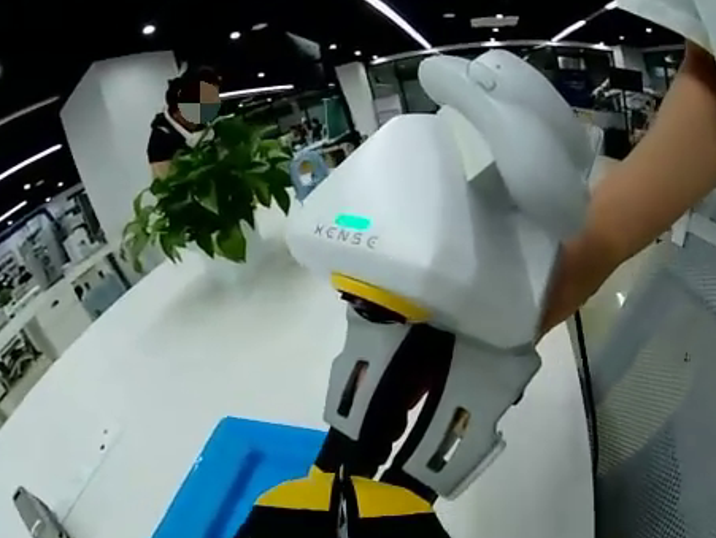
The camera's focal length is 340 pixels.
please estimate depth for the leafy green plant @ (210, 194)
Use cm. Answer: approx. 52.4cm
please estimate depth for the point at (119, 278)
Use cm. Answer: approx. 295.6cm
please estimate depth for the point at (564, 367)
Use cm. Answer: approx. 29.4cm
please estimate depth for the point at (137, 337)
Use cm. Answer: approx. 60.9cm
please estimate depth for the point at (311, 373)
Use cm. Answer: approx. 39.1cm
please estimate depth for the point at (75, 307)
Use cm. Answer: approx. 182.8cm
